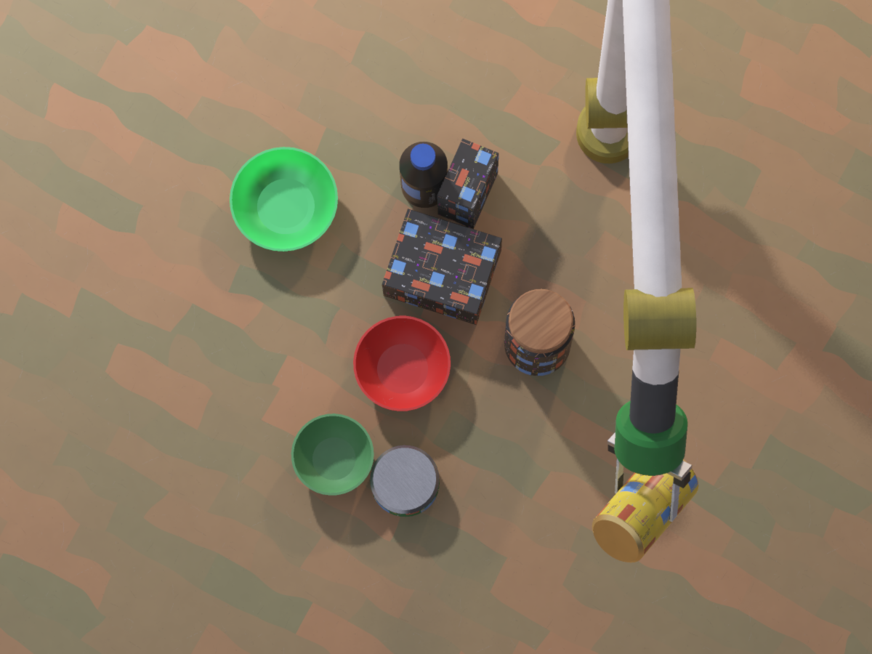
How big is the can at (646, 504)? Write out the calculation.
Actual span ≈ 10.9 cm
Endpoints: (606, 552), (670, 476)
Apparent span = √((670 − 606)² + (552 − 476)²) = 99 px
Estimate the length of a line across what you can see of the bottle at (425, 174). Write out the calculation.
Actual span ≈ 5.7 cm
Endpoints: (400, 174), (445, 174)
Apparent span = 445 − 400 = 45 px
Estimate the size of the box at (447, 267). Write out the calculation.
Actual span ≈ 12.5 cm
Endpoints: (393, 251), (490, 281)
Apparent span = √((490 − 393)² + (281 − 251)²) = 102 px
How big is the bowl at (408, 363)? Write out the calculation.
Actual span ≈ 12.0 cm
Endpoints: (353, 363), (450, 363)
Apparent span = 450 − 353 = 97 px
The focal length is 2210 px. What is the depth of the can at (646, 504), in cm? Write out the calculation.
Depth = focal length × actual span / apparent span = 2210 × 10.9 / 99 = 243.3 cm
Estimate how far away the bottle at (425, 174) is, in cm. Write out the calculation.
Depth = focal length × actual span / apparent span = 2210 × 5.7 / 45 = 279.9 cm
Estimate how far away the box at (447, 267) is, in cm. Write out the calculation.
Depth = focal length × actual span / apparent span = 2210 × 12.5 / 102 = 270.8 cm
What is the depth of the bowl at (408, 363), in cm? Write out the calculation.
Depth = focal length × actual span / apparent span = 2210 × 12.0 / 97 = 273.4 cm
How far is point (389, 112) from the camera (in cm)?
284.7
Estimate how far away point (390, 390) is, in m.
2.76
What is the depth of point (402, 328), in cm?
276.3
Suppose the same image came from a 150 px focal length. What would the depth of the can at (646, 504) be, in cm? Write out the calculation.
Depth = focal length × actual span / apparent span = 150 × 10.9 / 99 = 16.5 cm
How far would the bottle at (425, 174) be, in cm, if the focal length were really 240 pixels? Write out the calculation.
Depth = focal length × actual span / apparent span = 240 × 5.7 / 45 = 30.4 cm
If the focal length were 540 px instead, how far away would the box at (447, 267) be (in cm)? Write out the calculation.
Depth = focal length × actual span / apparent span = 540 × 12.5 / 102 = 66.2 cm
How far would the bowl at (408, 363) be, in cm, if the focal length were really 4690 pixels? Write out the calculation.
Depth = focal length × actual span / apparent span = 4690 × 12.0 / 97 = 580.2 cm
